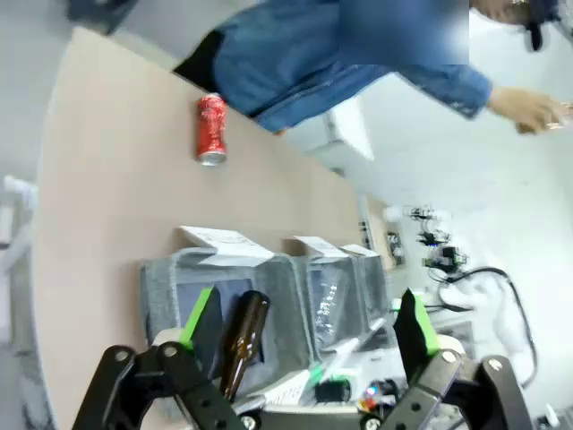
> Straight-line distance, pixel 244,193 to pixel 505,245 in cm? Tell me briefly.
roughly 322.9cm
> How far is pixel 505,245 beyond pixel 466,387 as seen from the camera in cm? Answer in a sentence.
Pixel 505,245 is 275.8cm farther back.
> Estimate the camera's range to pixel 141,193. I need it in cm. Tell me briefly.
Estimated at 44.6cm.
> What is the distance between the camera and pixel 246,86 in cm? Tell me briefly.
About 75.7cm from the camera.
> Which one is more distant from the lens: pixel 372,122 or pixel 244,193? Answer in a sentence.
Pixel 372,122 is further away.
> Is pixel 376,122 less than 200cm away from where the picture was taken?
no
> how far apart pixel 246,86 and pixel 372,122
I need it in cm. Answer in a sentence.
My estimate is 258.6cm.
